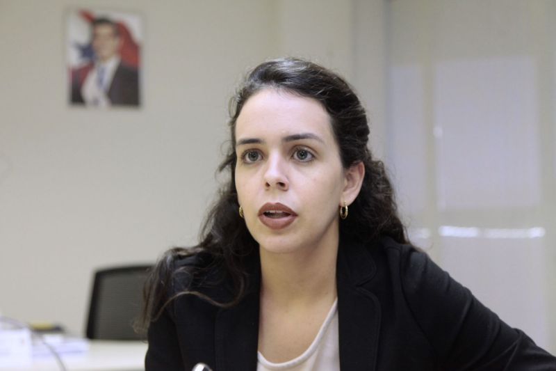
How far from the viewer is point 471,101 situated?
7.68 metres

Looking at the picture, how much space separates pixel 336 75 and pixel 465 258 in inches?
195

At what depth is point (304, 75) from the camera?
2.88 metres

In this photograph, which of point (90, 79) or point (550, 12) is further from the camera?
point (90, 79)

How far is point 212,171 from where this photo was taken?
910 centimetres

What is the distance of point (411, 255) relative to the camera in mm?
3131

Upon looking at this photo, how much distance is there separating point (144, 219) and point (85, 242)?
452 mm

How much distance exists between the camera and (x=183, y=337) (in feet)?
9.75

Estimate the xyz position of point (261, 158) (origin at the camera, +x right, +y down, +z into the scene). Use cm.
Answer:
(-3, -5, 277)

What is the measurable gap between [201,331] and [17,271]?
5290 millimetres

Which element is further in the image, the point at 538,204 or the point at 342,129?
the point at 538,204

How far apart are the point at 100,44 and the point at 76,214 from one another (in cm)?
100

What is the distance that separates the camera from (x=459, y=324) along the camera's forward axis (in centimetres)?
288

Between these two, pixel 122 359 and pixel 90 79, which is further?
pixel 90 79

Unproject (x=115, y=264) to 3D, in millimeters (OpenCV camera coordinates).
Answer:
(-931, 452, 8539)

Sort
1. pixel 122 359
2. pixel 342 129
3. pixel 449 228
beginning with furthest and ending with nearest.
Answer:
1. pixel 449 228
2. pixel 122 359
3. pixel 342 129

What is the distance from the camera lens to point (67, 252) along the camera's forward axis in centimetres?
835

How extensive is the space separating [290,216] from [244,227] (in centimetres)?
50

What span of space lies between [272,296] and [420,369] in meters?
0.39

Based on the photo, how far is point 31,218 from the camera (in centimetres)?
821

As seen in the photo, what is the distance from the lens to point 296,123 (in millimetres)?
2742

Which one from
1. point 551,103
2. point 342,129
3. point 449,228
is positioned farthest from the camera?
point 449,228

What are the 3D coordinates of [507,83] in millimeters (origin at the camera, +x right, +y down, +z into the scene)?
(1115, -497, 7281)
